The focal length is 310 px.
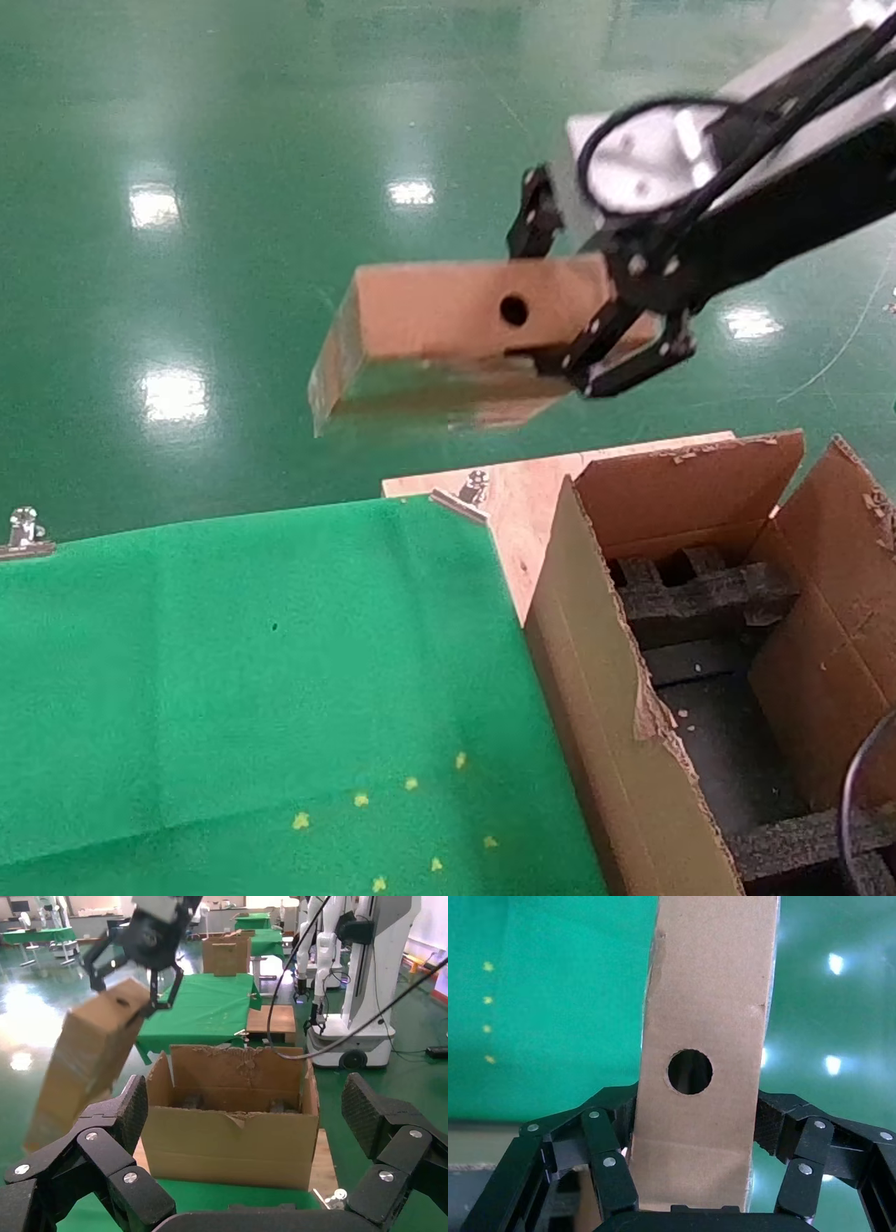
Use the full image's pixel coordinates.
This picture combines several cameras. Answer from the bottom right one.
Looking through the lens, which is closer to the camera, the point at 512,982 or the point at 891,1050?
the point at 512,982

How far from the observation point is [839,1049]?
85.6 cm

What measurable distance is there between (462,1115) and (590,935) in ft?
1.28

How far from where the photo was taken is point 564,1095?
22.06 inches

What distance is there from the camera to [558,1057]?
1.829ft

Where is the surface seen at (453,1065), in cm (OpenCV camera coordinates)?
(-35.4, 0.2, 49.0)

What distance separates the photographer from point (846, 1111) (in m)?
0.86

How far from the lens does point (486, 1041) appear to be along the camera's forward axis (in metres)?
0.51

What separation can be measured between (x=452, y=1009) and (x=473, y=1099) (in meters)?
0.15

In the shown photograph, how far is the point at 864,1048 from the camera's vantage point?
0.90m

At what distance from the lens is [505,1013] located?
523 millimetres

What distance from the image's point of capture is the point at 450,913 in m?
0.49

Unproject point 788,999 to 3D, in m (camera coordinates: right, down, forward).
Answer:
(0.298, -0.167, 0.786)

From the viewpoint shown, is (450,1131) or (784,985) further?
(784,985)

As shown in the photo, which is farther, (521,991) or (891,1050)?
(891,1050)

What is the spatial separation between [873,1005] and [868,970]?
3.98 inches

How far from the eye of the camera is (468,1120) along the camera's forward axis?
0.50 m

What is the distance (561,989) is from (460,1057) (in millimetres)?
201

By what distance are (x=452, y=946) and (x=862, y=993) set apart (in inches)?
39.45

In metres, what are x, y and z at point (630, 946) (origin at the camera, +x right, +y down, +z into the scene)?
(-0.084, -0.237, 0.618)

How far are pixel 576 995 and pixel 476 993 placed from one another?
0.16 m
